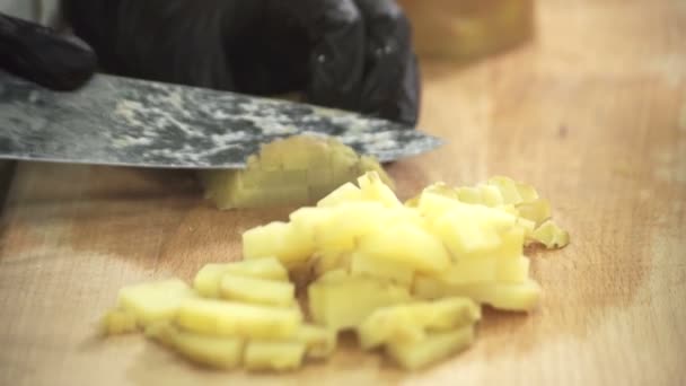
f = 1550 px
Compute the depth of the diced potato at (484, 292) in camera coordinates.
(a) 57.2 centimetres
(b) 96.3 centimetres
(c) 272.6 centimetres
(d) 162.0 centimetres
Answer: (a) 57.2 centimetres
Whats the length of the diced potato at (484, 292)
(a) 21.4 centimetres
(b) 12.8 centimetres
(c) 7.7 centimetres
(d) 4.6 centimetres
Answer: (d) 4.6 centimetres
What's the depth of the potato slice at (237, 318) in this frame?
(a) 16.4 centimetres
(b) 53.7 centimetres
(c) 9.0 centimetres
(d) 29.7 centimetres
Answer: (b) 53.7 centimetres
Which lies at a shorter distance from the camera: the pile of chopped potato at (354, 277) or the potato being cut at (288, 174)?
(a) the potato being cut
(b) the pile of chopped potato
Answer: (b) the pile of chopped potato
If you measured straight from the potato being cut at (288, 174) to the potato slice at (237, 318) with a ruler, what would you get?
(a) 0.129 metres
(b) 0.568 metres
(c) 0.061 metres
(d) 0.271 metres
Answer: (a) 0.129 metres
